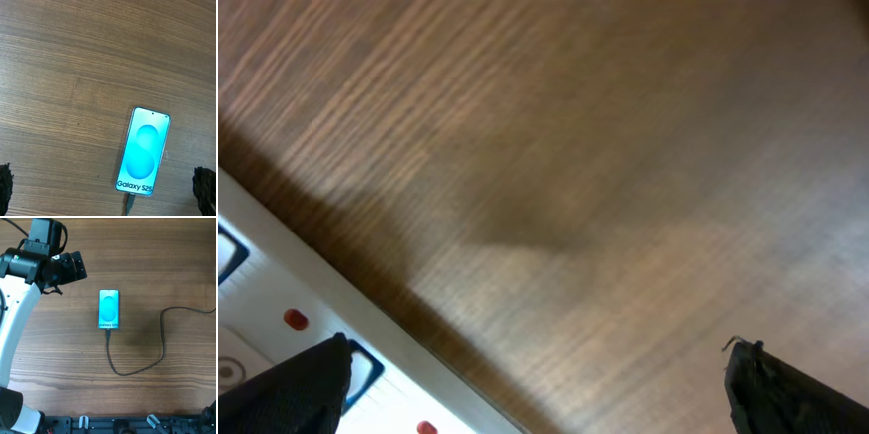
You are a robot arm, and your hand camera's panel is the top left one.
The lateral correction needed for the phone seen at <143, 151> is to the right.
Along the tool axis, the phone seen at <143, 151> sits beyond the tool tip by 20 cm.
